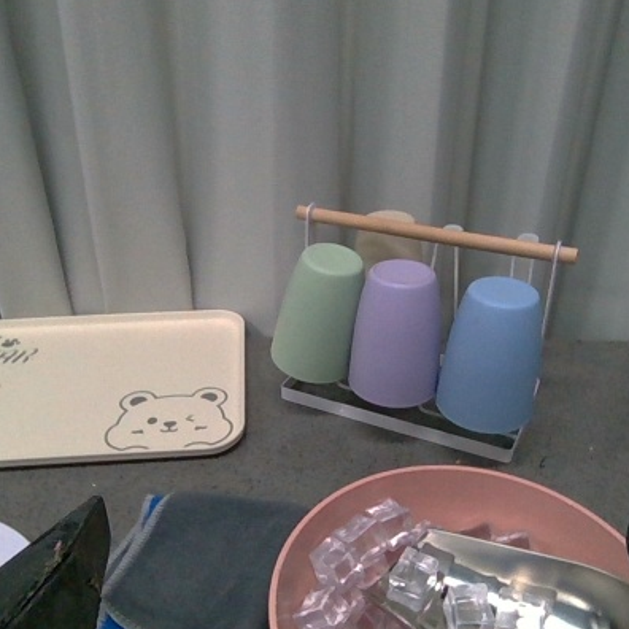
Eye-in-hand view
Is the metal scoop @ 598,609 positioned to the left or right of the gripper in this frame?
right
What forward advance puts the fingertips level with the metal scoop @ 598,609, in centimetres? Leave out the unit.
13.2
